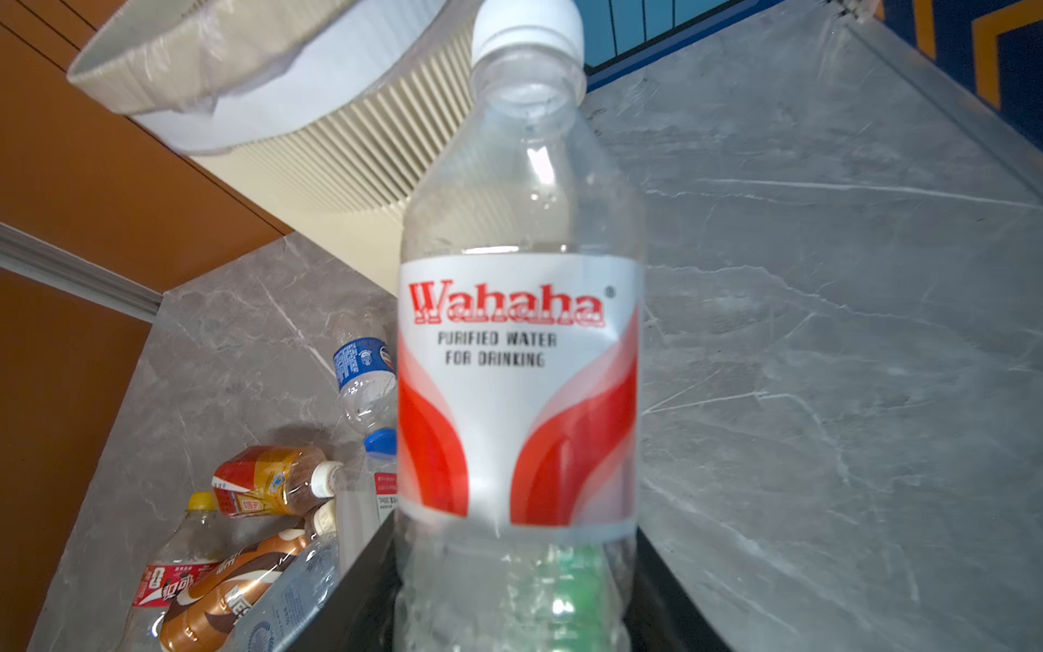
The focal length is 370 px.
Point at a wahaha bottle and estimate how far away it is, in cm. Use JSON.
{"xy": [523, 238], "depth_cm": 7.0}
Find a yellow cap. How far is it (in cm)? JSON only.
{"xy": [201, 503], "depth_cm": 39.3}
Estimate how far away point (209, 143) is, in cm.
18.8
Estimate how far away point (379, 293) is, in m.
0.482
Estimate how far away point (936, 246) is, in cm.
27.4
